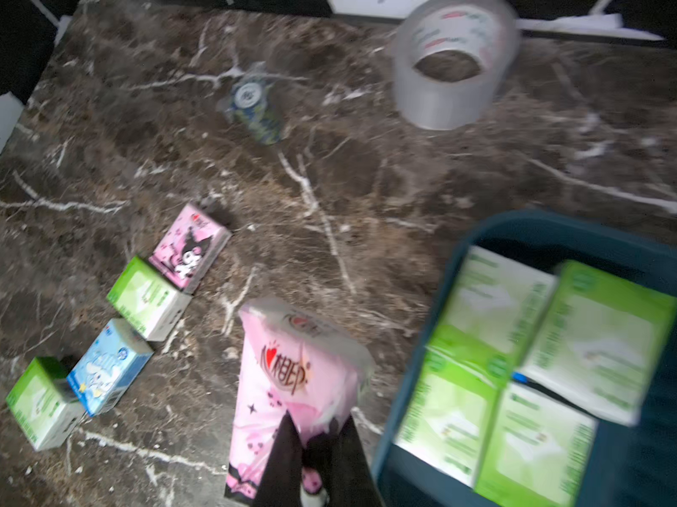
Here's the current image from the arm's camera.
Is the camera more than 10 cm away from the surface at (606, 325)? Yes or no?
Yes.
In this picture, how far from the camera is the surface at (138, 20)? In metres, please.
0.408
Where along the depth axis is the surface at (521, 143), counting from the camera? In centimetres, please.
27.7
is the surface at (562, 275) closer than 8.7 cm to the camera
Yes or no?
No.
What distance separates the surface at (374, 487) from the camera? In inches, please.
2.5
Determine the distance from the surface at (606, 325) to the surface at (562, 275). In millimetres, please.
33
